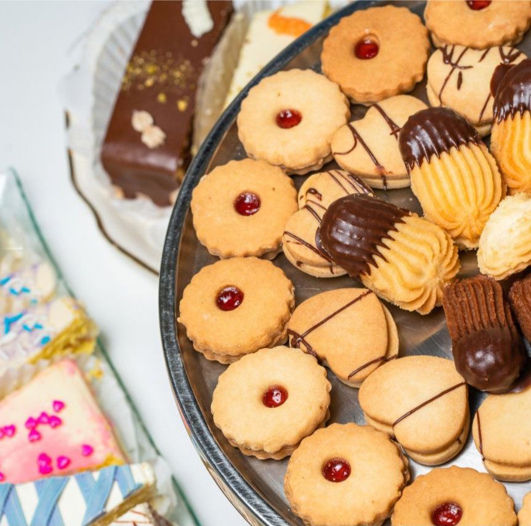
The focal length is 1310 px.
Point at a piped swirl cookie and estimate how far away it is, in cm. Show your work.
Location: (390, 250)
Endpoints: (324, 213), (445, 283)
Apparent size = sqrt((445 - 324)^2 + (283 - 213)^2) = 140 px
Physical size: about 5.8 cm
Depth = focal length * physical size / apparent size = 1310 * 5.8 / 140 = 54.3 cm
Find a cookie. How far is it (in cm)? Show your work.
Location: (451, 173)
Endpoints: (423, 110), (478, 240)
Apparent size = sqrt((478 - 423)^2 + (240 - 110)^2) = 141 px
Physical size: about 6.0 cm
Depth = focal length * physical size / apparent size = 1310 * 6.0 / 141 = 55.7 cm
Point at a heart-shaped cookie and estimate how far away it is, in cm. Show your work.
Location: (419, 406)
Endpoints: (377, 368), (462, 446)
Apparent size = sqrt((462 - 377)^2 + (446 - 368)^2) = 115 px
Physical size: about 4.6 cm
Depth = focal length * physical size / apparent size = 1310 * 4.6 / 115 = 52.4 cm
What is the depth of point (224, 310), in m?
0.57
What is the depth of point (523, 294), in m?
0.52
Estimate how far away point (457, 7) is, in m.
0.61
